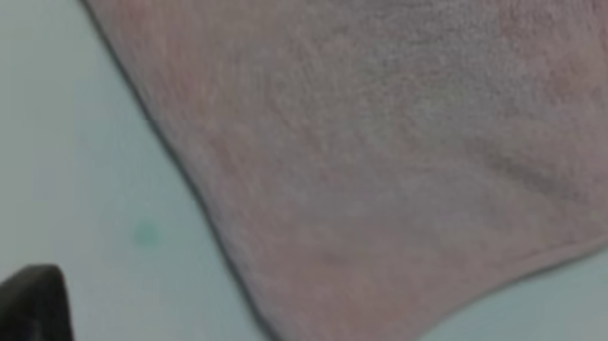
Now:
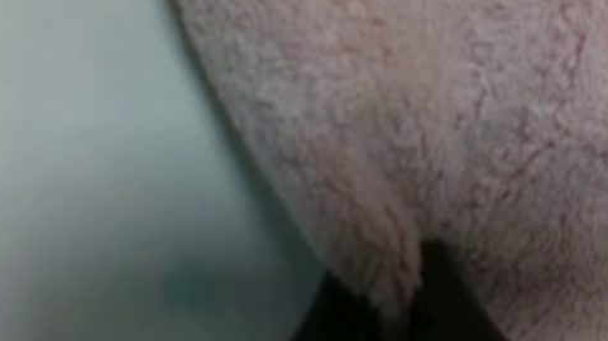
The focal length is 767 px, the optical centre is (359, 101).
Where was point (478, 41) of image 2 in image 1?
[212, 86]
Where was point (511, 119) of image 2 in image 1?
[236, 111]
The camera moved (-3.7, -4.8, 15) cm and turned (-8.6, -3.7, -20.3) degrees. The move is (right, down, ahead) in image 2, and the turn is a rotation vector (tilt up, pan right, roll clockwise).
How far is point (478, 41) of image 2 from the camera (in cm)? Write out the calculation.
Match in image 1: (212, 86)
Lens distortion: small
Corrected for the turn = (212, 86) rotated by (8.6, 3.7, 20.3) degrees = (294, -70)
Disparity in x = 294 - 478 = -184 px
Pixels from centre = 294 - 359 = -65 px
Depth = (focal length * move right - pixels from centre * move ahead) / disparity = (767 * (-3.7) - (-65) * 15) / (-184) = (-2837.9 - (-975)) / (-184) = -1862.9 / (-184) = 10.1 cm
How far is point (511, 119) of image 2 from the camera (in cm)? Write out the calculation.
Match in image 1: (236, 111)
Lens distortion: small
Corrected for the turn = (236, 111) rotated by (8.6, 3.7, 20.3) degrees = (309, -37)
Disparity in x = 309 - 511 = -202 px
Pixels from centre = 309 - 359 = -50 px
Depth = (focal length * move right - pixels from centre * move ahead) / disparity = (767 * (-3.7) - (-50) * 15) / (-202) = (-2837.9 - (-750)) / (-202) = -2087.9 / (-202) = 10.3 cm
